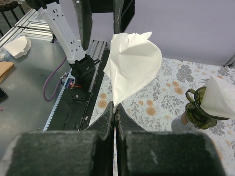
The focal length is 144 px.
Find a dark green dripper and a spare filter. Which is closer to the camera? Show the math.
Dark green dripper: pixel (198, 108), depth: about 38.8 cm
Spare filter: pixel (17, 44), depth: about 74.4 cm
Comparison: 38.8 < 74.4
Answer: dark green dripper
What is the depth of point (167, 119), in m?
0.576
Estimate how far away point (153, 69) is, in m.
0.101
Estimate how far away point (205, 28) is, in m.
0.693
